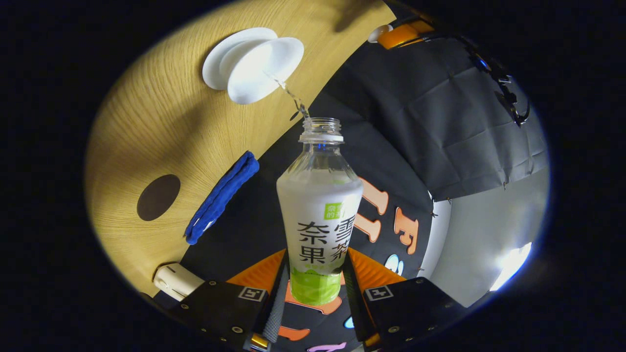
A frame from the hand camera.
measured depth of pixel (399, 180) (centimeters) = 93.5
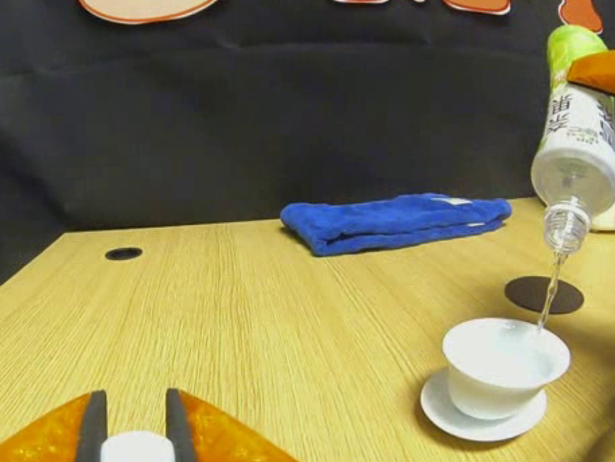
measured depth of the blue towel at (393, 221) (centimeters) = 60.5
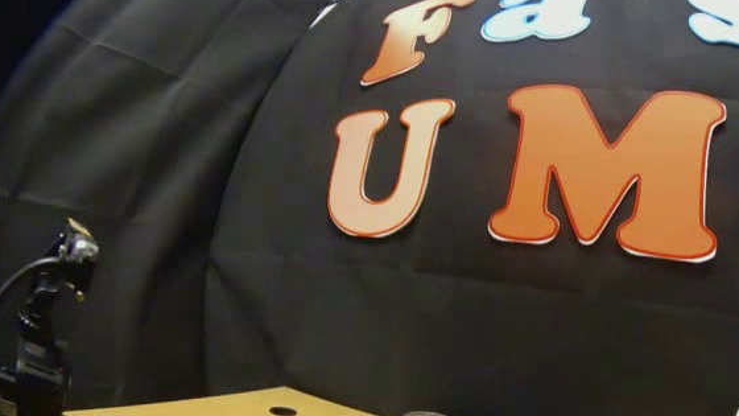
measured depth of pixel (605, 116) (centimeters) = 58.9
